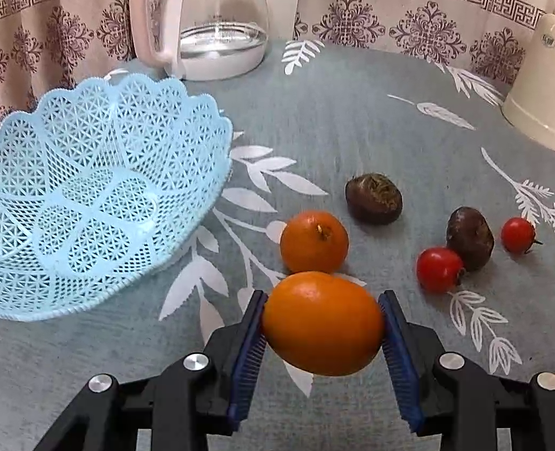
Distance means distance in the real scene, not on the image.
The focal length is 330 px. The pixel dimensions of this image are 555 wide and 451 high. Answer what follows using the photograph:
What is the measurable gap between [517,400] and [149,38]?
1.362 ft

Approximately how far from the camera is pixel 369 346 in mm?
98

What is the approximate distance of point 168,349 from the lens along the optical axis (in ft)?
0.53

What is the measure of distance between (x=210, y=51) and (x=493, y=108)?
1.350 ft

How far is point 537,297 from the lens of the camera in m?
0.18

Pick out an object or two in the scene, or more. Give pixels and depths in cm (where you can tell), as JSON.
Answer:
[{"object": "empty light-blue lattice basket", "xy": [73, 198], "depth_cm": 22.2}, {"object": "glass kettle", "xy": [212, 11]}]

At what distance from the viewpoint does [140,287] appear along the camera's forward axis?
0.18 metres

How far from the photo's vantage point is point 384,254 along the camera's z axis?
209 mm

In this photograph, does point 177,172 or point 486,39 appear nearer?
point 177,172

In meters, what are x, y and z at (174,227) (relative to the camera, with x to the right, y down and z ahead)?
(-0.065, 0.002, 0.203)

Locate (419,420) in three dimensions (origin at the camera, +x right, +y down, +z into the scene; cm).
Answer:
(3.0, 4.4, 5.9)

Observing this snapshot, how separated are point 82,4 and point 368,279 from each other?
2.196 feet

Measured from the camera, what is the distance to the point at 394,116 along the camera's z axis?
1.078ft

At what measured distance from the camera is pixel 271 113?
0.32m

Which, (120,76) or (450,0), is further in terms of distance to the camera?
(450,0)

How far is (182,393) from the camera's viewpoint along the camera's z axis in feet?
0.22

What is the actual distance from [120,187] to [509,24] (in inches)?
27.84

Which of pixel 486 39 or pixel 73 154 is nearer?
pixel 73 154
